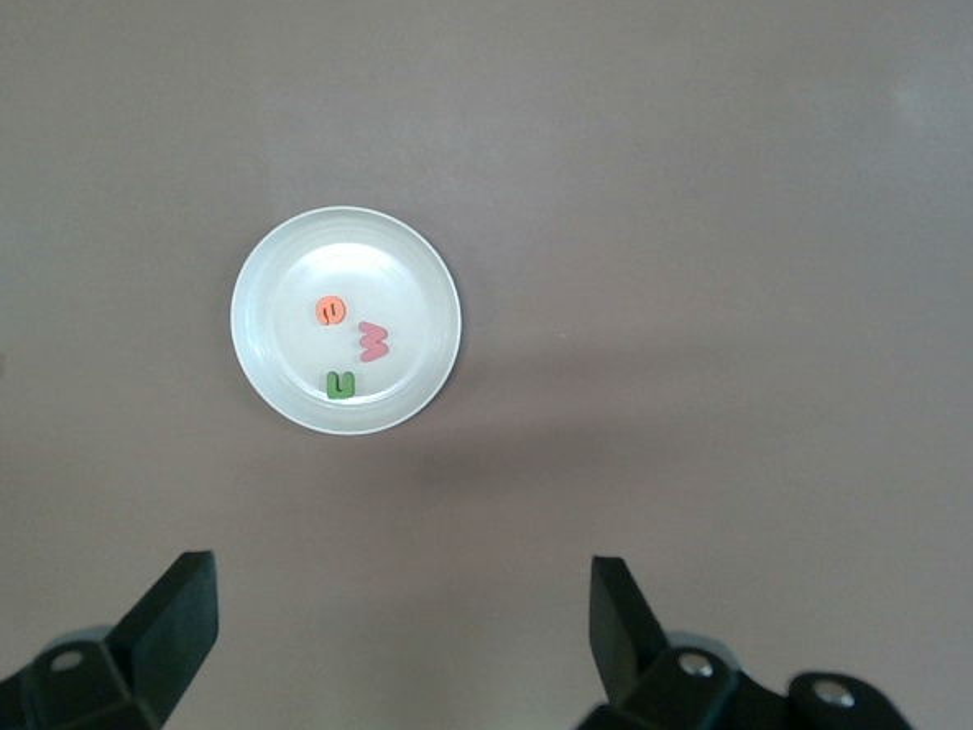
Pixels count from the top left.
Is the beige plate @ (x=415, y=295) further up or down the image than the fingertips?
The beige plate @ (x=415, y=295) is further up in the image.
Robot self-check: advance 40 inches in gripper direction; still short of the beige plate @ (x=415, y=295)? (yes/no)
No
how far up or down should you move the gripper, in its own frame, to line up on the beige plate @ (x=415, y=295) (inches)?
In the end effector frame, the vertical misalignment between the approach axis and the beige plate @ (x=415, y=295) is 2.0 inches up.
